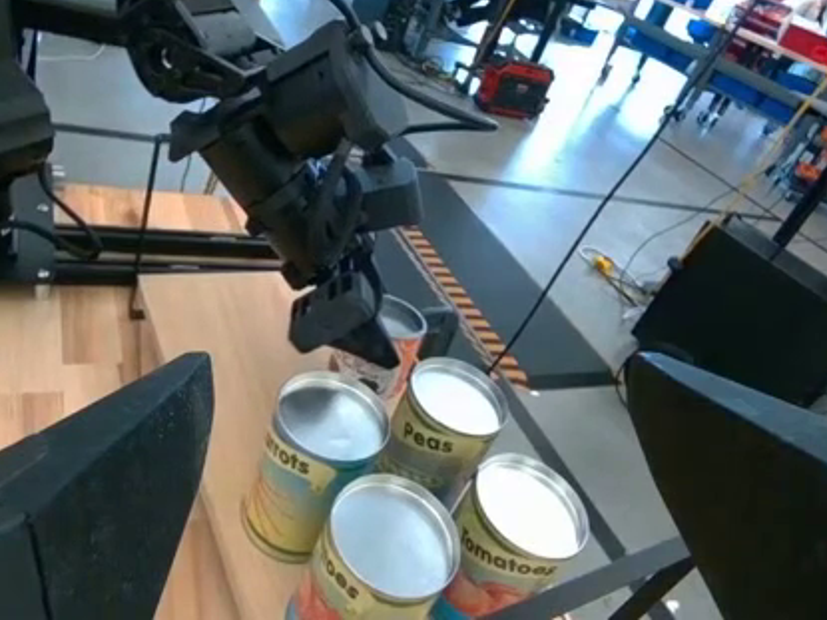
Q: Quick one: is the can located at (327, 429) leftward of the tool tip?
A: Yep
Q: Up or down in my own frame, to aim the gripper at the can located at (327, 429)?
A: Down
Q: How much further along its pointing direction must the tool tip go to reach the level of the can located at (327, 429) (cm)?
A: 21.3 cm
